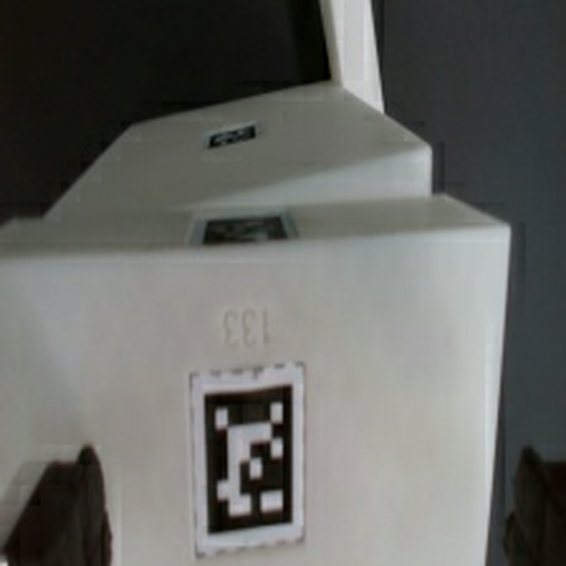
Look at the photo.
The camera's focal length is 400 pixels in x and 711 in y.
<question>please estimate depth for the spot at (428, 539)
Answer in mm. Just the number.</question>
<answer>110</answer>
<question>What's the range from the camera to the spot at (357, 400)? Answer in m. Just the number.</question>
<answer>0.100</answer>
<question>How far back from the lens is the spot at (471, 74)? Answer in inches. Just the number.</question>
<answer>10.1</answer>
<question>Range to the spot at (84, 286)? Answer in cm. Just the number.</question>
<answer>8.7</answer>
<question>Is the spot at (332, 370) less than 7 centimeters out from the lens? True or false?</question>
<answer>False</answer>
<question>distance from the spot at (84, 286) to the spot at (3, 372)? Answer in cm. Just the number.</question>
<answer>2.2</answer>
